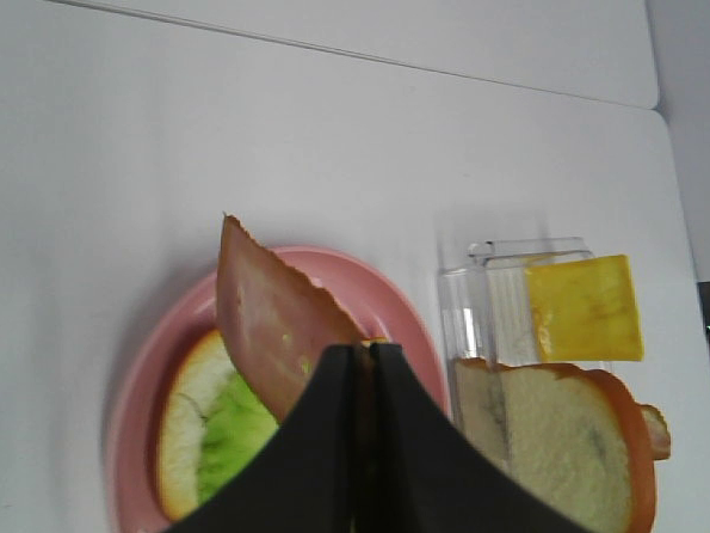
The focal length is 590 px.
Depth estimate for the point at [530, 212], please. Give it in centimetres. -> 51.9 cm
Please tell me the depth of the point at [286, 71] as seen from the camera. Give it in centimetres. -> 38.5 cm
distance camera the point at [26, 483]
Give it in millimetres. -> 274 mm
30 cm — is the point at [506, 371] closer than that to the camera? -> no
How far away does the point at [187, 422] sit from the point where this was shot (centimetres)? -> 29.3 cm
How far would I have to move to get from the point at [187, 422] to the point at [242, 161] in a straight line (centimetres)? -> 15.4 cm
